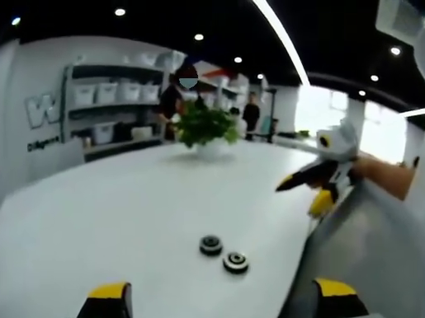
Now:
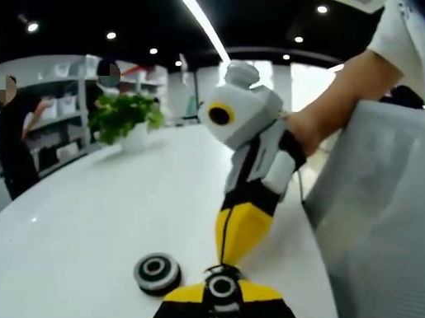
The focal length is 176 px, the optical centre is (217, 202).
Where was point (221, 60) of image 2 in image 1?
[301, 83]
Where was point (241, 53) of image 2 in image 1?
[320, 80]
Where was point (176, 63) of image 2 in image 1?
[258, 76]
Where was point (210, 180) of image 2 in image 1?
[257, 203]
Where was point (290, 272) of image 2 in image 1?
[276, 267]
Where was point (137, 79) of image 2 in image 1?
[219, 84]
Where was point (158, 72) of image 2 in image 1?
[239, 80]
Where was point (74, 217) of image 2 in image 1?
[158, 199]
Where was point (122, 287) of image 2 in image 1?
[189, 246]
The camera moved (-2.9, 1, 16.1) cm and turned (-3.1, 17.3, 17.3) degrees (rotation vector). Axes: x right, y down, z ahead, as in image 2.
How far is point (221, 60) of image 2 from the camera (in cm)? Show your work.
Same point in image 1: (301, 83)
Lens distortion: too large to triangulate
Depth ≈ 383.3 cm
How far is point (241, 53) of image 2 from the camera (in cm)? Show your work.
Same point in image 1: (320, 80)
Lens distortion: too large to triangulate
Depth ≈ 360.3 cm
